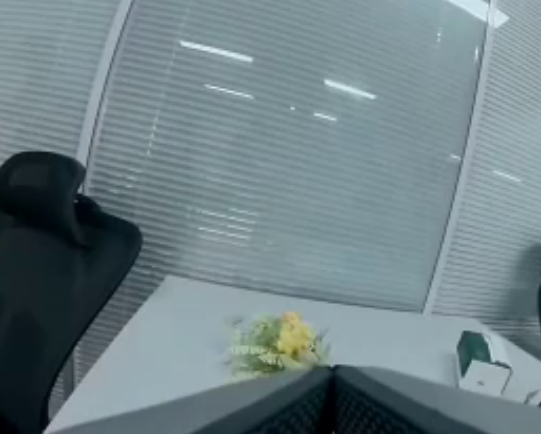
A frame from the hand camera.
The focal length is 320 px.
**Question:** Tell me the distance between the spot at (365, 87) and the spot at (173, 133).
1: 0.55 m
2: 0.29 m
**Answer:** 1: 0.55 m

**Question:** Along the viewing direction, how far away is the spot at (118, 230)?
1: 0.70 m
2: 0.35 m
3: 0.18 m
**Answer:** 1: 0.70 m

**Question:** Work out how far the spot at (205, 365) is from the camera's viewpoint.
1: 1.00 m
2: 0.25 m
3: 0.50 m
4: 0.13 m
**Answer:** 3: 0.50 m

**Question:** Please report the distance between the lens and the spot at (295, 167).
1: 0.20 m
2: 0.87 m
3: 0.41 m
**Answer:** 2: 0.87 m

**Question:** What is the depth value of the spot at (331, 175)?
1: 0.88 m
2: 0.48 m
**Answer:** 1: 0.88 m

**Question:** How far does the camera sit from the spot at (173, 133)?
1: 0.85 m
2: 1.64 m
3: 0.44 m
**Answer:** 1: 0.85 m

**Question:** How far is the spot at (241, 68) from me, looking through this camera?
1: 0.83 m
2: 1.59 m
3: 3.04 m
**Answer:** 1: 0.83 m

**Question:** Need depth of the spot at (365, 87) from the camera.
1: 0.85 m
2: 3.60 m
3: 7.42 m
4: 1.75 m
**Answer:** 1: 0.85 m

